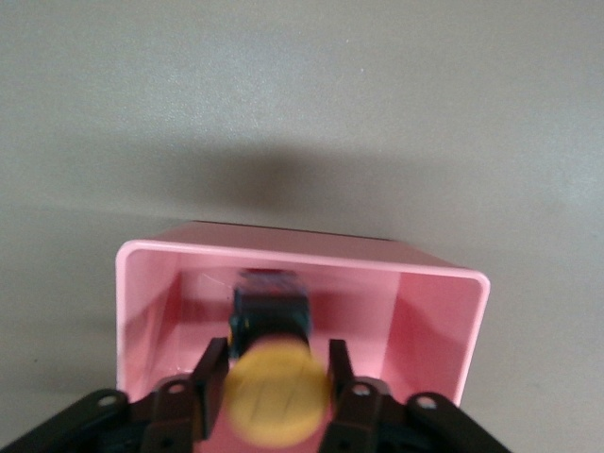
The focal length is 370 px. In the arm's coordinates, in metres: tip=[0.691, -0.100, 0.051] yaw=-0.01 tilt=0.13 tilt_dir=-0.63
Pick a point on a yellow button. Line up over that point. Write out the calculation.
Yellow button: pixel (276, 403)
Going straight down, the gripper lands at: (280, 360)
Gap right in the picture ≈ -0.003 m
Gap up in the picture ≈ 0.004 m
Picture right, in the arm's axes = (cos(yaw), sin(yaw)) = (cos(-0.01), sin(-0.01)) = (1.000, -0.010)
Picture up, in the arm's axes = (-sin(yaw), cos(yaw)) = (0.010, 1.000)
Move = gap right × picture right + gap up × picture up = -0.003 × (1.000, -0.010) + 0.004 × (0.010, 1.000) = (-0.003, 0.004) m
Goal = tip + move = (0.691, -0.100) + (-0.003, 0.004) = (0.688, -0.096) m
Distance to move = √((-0.003)² + 0.004²) = 0.005 m
Lined up already (within 0.02 m)? 0.005 < 0.02, so yes
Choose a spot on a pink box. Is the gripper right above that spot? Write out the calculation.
Pink box: pixel (406, 309)
Going straight down, the gripper lands at: (280, 360)
Gap right in the picture ≈ 0.075 m
Gap up in the picture ≈ 0.002 m
Picture right, in the arm's axes = (cos(yaw), sin(yaw)) = (cos(-0.01), sin(-0.01)) = (1.000, -0.010)
Picture up, in the arm's axes = (-sin(yaw), cos(yaw)) = (0.010, 1.000)
Move = gap right × picture right + gap up × picture up = 0.075 × (1.000, -0.010) + 0.002 × (0.010, 1.000) = (0.075, 0.001) m
Goal = tip + move = (0.691, -0.100) + (0.075, 0.001) = (0.766, -0.099) m
Distance to move = √(0.075² + 0.001²) = 0.075 m
Lined up (within 0.02 m)? 0.075 ≥ 0.02, so no
